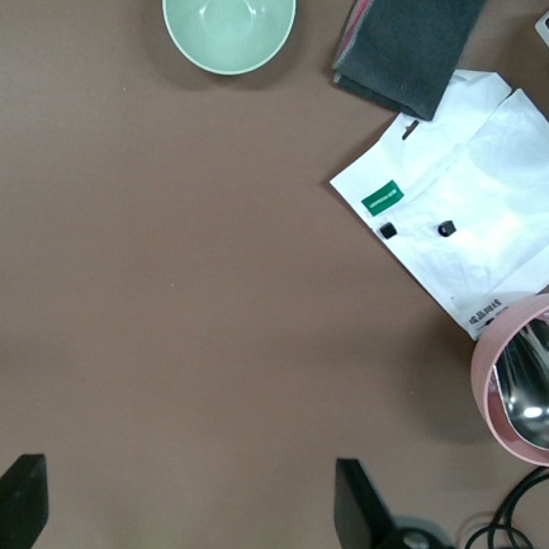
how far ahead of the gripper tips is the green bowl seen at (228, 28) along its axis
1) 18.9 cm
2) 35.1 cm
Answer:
2
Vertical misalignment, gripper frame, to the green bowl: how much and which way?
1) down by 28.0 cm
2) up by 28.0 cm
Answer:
2
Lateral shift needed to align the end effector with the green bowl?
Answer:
Right by 1.5 cm.
